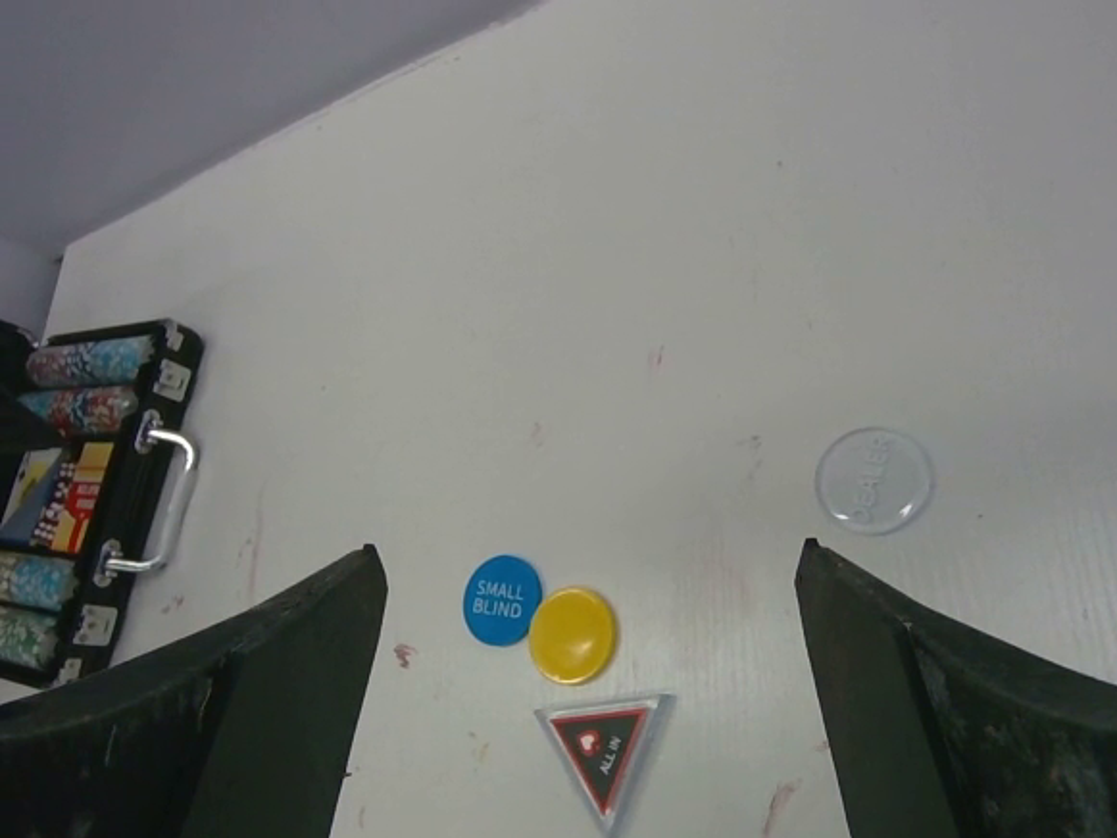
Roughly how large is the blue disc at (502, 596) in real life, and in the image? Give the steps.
Physical size ~ 5.0 cm
Edge pixels: (482, 643), (519, 558)
Apparent size = sqrt((519 - 482)**2 + (643 - 558)**2) = 93 px
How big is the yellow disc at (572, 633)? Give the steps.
Physical size ~ 5.0 cm
Edge pixels: (572, 587), (572, 685)
Apparent size = 685 - 587 = 98 px
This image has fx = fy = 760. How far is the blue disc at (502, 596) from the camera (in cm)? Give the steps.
Distance = focal length * physical size / apparent size = 760 * 5.0 / 93 = 40.9 cm
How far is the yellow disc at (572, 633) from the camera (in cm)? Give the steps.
Distance = focal length * physical size / apparent size = 760 * 5.0 / 98 = 38.8 cm
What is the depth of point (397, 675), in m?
0.440
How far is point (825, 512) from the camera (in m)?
0.352
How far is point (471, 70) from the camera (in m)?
0.579
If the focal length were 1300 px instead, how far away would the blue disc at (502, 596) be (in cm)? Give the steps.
Distance = focal length * physical size / apparent size = 1300 * 5.0 / 93 = 69.9 cm
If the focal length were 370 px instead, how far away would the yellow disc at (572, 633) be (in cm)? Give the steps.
Distance = focal length * physical size / apparent size = 370 * 5.0 / 98 = 18.9 cm
